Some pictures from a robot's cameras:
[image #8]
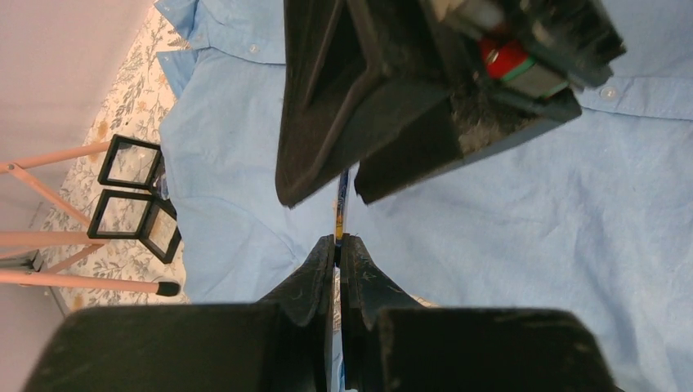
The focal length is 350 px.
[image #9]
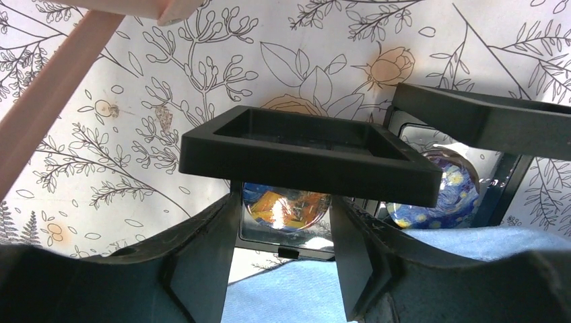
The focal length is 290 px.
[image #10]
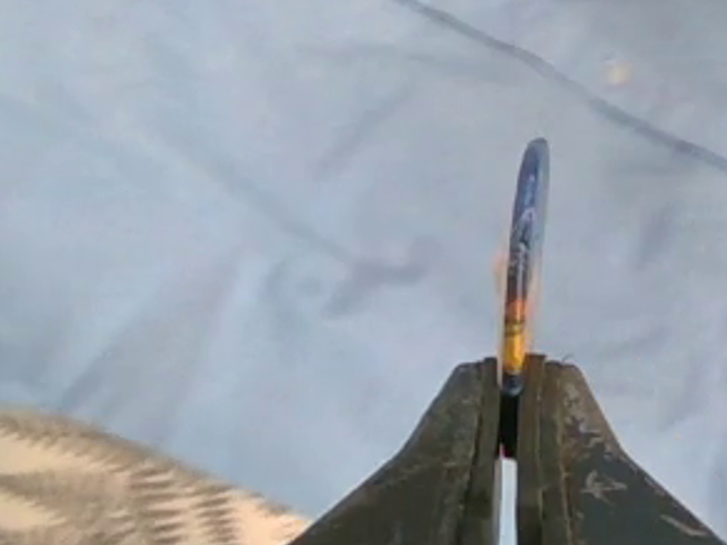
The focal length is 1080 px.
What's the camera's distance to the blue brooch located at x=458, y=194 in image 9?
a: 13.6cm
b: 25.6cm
a
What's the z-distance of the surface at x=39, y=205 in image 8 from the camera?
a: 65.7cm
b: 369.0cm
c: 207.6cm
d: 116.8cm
a
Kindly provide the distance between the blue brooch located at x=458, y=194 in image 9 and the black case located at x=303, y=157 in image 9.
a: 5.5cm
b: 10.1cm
b
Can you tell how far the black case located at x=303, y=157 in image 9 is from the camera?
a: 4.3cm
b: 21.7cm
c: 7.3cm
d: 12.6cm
c
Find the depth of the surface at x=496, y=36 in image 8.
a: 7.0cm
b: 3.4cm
a
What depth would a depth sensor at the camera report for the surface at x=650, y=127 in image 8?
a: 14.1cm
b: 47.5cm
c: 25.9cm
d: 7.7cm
c
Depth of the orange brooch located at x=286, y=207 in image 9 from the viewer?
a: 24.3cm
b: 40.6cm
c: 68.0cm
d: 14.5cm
d
